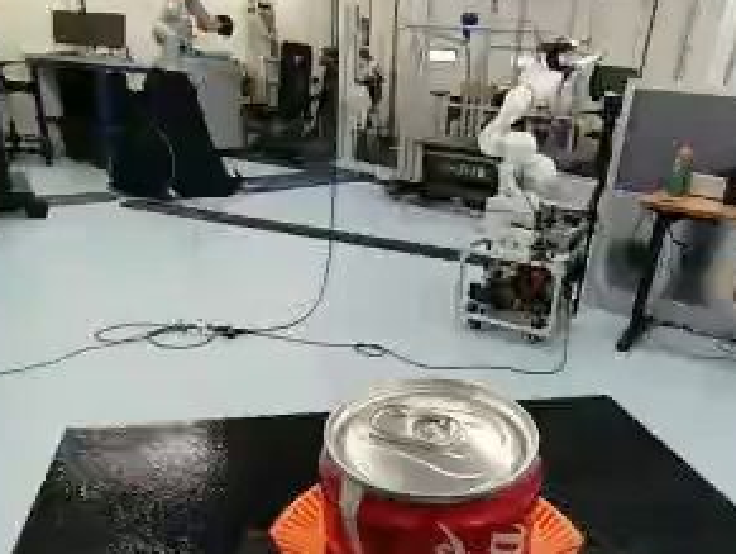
The camera sees pixel (x=221, y=292) at a depth of 3.24 meters.
The vector from pixel (x=221, y=292) to pixel (x=302, y=529) has a length of 3.16 meters.
The distance of pixel (x=676, y=342) from pixel (x=127, y=497) is about 3.22 meters.
The image puts pixel (x=646, y=317) at a depth of 3.34 meters.
Ranking pixel (x=676, y=342) and pixel (x=127, y=497) by depth, the farther comes out as pixel (x=676, y=342).
As the crow flies, pixel (x=312, y=340) to pixel (x=646, y=317) is 1.93 meters.
Depth-wise, pixel (x=312, y=340) exceeds pixel (x=302, y=529) by 2.53 meters.
